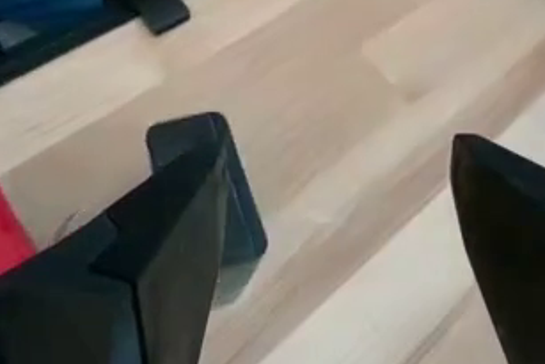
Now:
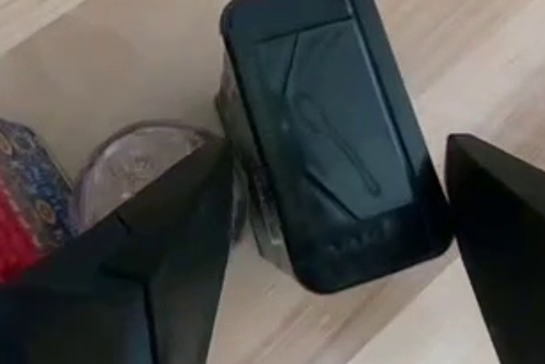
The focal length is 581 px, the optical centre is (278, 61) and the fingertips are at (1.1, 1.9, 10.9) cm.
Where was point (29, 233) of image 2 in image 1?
[31, 247]
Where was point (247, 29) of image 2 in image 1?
[159, 142]
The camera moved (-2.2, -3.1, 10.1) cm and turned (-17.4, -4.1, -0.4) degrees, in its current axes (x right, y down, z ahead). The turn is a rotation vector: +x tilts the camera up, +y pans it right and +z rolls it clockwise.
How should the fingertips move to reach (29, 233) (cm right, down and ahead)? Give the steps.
Match in image 1: (31, 247)
Lens distortion: small
With the camera's turn undone = (31, 247) rotated by (17.4, 4.1, 0.4) degrees = (88, 61)
Disparity in y = 61 - 233 = -172 px
Pixels from centre = 61 - 61 = 0 px
Depth = (focal length * move down - pixels from centre * move ahead) / disparity = (581 * (-3.1) - 0 * 10.1) / (-172) = (-1801.1 - 0) / (-172) = -1801.1 / (-172) = 10.5 cm
Right of the camera = (x - centre x) * depth / focal length = (29 - 278) * 10.5 / 581 = -4.5 cm
Down from the camera = (y - centre y) * depth / focal length = (233 - 61) * 10.5 / 581 = 3.1 cm
From the fingertips = (right, down, depth) - fingertips = (-4.5, 3.1, 10.5) - (1.1, 1.9, 10.9) = (-5.6, 1.2, -0.4) cm
Between the fingers? no
